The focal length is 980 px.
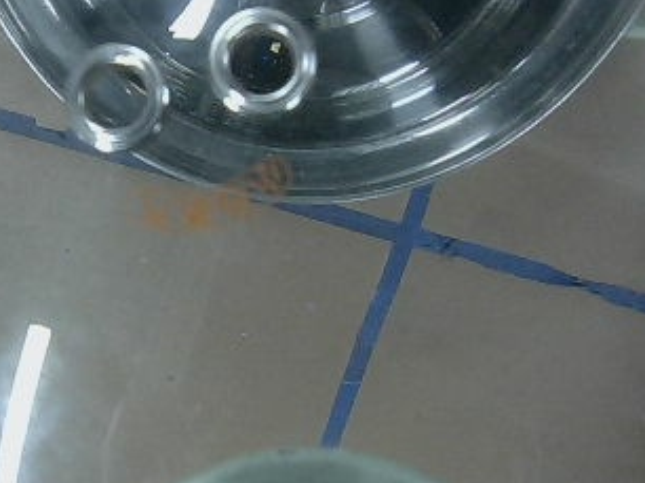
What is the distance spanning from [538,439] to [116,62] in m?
0.322

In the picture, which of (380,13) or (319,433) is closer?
(380,13)

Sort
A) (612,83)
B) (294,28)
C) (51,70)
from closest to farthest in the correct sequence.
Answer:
(51,70) → (294,28) → (612,83)

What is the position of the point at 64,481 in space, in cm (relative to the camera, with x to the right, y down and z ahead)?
(-13.7, 12.7, 50.3)

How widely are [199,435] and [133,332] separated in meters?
0.069

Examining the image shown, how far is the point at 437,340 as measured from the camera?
0.515m

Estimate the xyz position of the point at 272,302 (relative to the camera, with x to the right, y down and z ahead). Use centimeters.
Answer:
(-2.5, 3.1, 50.2)

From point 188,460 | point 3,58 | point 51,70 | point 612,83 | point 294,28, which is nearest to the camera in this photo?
point 51,70

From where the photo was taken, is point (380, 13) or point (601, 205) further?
point (601, 205)

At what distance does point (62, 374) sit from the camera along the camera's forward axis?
48.4 centimetres

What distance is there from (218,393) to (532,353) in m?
0.165

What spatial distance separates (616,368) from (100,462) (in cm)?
27.6

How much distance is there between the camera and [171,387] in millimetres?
501

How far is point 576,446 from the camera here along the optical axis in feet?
1.761

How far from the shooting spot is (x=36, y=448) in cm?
49.6

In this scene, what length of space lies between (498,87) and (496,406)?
22.4 centimetres

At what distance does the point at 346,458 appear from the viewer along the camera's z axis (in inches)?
6.36

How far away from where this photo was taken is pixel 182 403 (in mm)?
504

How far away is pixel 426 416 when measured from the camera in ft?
1.729

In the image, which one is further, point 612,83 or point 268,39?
point 612,83

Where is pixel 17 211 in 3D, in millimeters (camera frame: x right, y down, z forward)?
(-145, -14, 460)

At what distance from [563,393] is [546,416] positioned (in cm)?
1.6

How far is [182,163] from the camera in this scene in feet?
1.173
